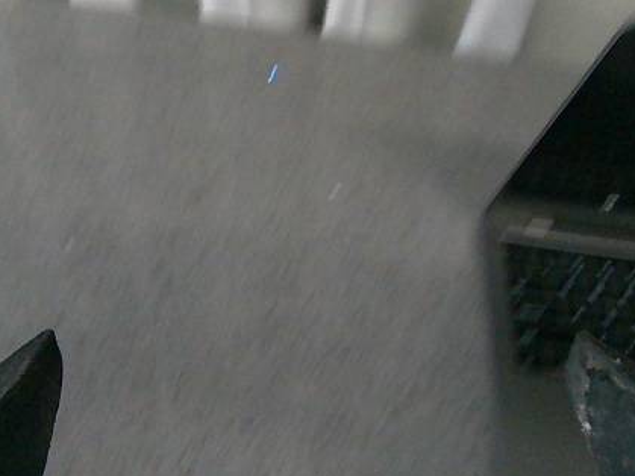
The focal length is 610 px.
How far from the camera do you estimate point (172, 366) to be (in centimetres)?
34.6

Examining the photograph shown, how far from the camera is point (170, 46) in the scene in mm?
561

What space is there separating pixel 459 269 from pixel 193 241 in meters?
0.181

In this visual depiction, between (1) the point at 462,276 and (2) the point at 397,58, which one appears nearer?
(1) the point at 462,276

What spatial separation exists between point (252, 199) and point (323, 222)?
5.5 cm

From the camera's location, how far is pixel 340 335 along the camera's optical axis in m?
0.373

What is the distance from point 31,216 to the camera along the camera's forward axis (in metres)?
0.410

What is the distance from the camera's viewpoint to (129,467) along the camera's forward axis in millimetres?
307

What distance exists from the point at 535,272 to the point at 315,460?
0.194m

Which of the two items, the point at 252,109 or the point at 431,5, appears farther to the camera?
the point at 431,5

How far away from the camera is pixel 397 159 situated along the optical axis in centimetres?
48.4

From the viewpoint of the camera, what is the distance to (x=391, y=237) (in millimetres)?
430

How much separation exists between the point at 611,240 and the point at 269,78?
0.303 meters

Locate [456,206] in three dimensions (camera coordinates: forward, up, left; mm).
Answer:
(456, 23, -101)

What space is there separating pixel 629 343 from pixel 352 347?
0.166 m

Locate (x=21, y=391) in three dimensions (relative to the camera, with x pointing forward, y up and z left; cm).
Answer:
(7.9, -2.1, 4.0)

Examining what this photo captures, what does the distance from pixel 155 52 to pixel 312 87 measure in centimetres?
15.5

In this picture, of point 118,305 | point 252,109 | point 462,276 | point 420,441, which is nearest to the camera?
point 420,441

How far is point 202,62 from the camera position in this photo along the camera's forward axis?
1.799 ft

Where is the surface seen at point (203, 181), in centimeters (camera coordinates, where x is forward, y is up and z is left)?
(44.8, 4.3, 8.6)

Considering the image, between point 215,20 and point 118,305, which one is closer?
point 118,305

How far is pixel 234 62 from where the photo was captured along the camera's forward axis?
1.811 feet

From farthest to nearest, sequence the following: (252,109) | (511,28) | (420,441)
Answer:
1. (511,28)
2. (252,109)
3. (420,441)
